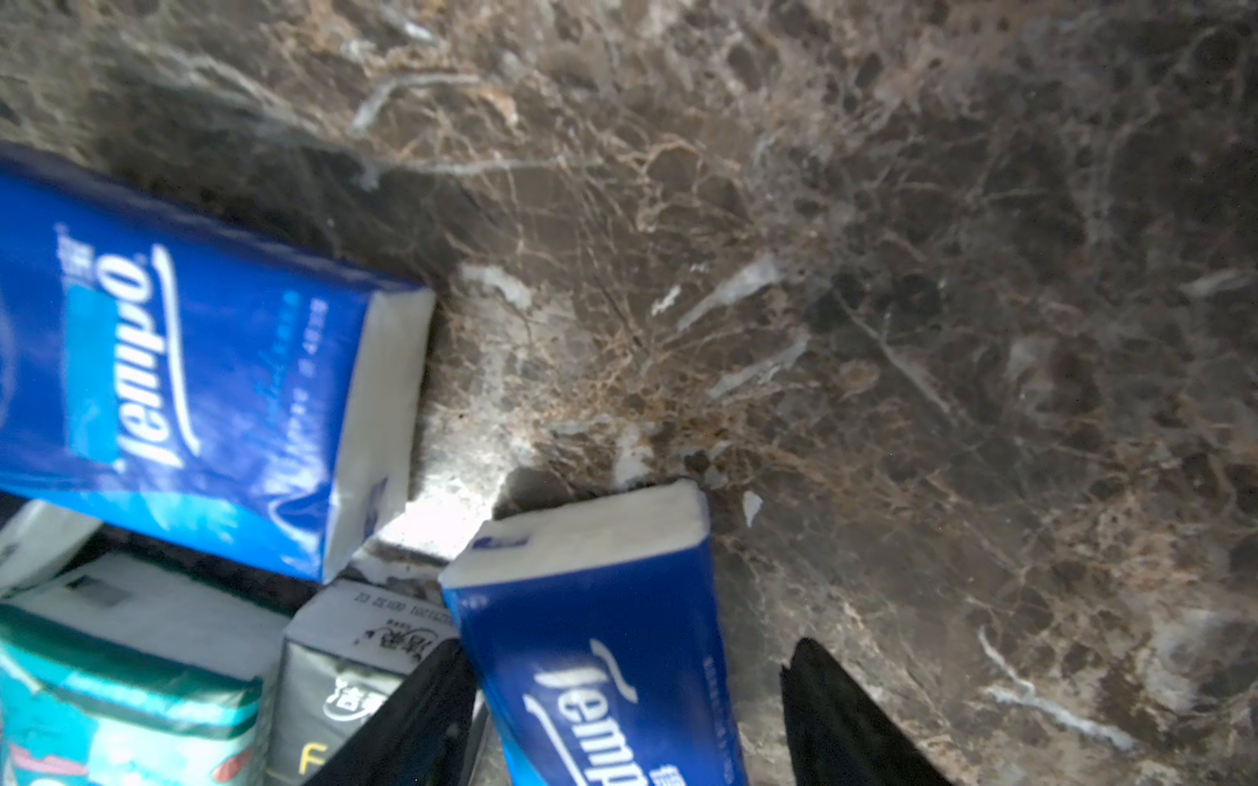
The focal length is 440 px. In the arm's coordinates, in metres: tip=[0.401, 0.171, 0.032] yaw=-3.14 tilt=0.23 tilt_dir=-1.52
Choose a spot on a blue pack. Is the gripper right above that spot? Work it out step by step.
Blue pack: pixel (599, 613)
Spot straight below the gripper: (624, 653)
Offset right in the picture: about -0.004 m
Offset up in the picture: about 0.018 m
Picture right, in the arm's axes = (cos(yaw), sin(yaw)) = (cos(-3.14), sin(-3.14)) = (-1.000, -0.002)
Picture up, in the arm's axes = (-sin(yaw), cos(yaw)) = (0.002, -1.000)
Move = offset right * picture right + offset up * picture up = -0.004 * (-1.000, -0.002) + 0.018 * (0.002, -1.000) = (0.004, -0.018) m
Target = tip + move = (0.401, 0.171) + (0.004, -0.018) = (0.405, 0.153) m
Distance to move = sqrt(0.004^2 + (-0.018)^2) = 0.018 m
Lined up (within 0.02 m)? 0.018 < 0.02, so yes
